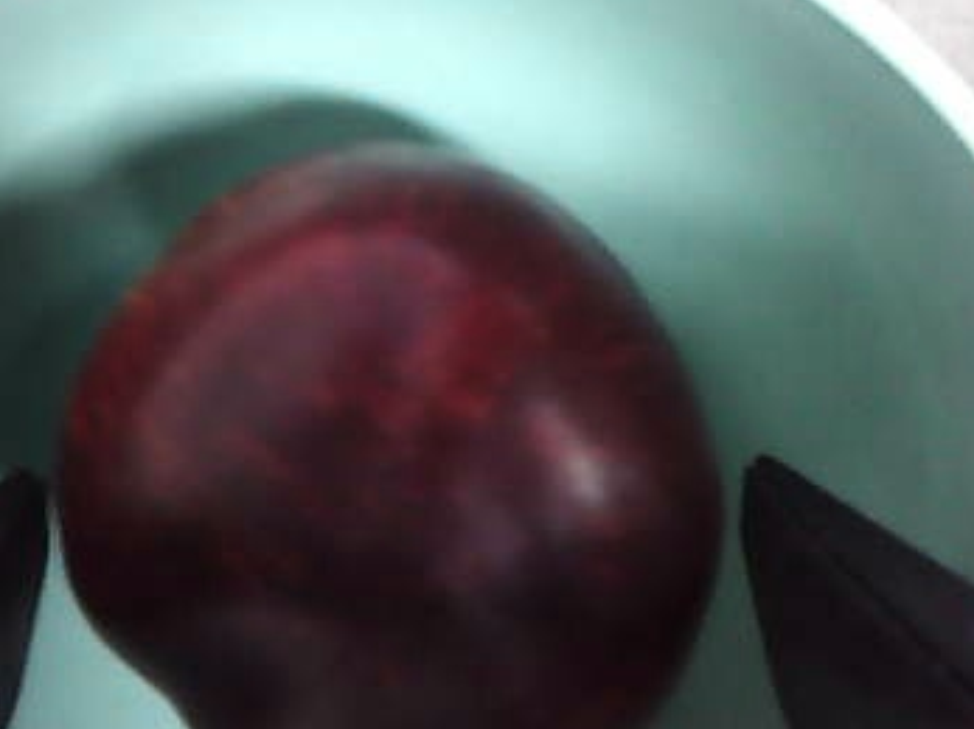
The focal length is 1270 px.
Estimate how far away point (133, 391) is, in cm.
10.7
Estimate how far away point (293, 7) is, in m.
0.137
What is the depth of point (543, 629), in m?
0.100
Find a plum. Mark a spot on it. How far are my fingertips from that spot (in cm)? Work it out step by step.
Where the fingertips would meet: pixel (410, 501), depth ≈ 12.3 cm
Plum: pixel (394, 489), depth ≈ 9.7 cm
Ahead = object depth - fingertip depth = 9.7 - 12.3 = -2.6 cm
Right of the fingertips ≈ -0.1 cm
Down from the fingertips ≈ -0.7 cm
Straight-line distance = sqrt(ahead^2 + right^2 + down^2) = sqrt((-2.6)^2 + (-0.1)^2 + (-0.7)^2) = 2.7 cm
